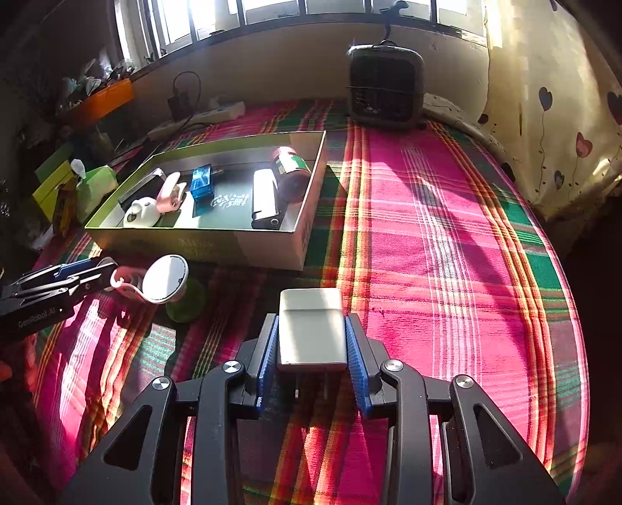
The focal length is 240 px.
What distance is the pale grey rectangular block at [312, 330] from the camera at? The pale grey rectangular block at [312, 330] sits about 10.9 cm away.
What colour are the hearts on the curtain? Some dark, some reddish-pink.
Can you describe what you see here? My gripper is holding a pale rectangular block over a table with a bright plaid cloth, with an open box of small items, another gripper at the left, and a window behind.
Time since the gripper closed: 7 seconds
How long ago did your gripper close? 7 seconds ago
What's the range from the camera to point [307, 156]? 23.8 cm, roughly.
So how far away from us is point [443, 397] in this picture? I'd say 6.2 cm.
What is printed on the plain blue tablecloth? The tablecloth isn't plain blue; it's a mostly pink plaid with stripes of several colours.
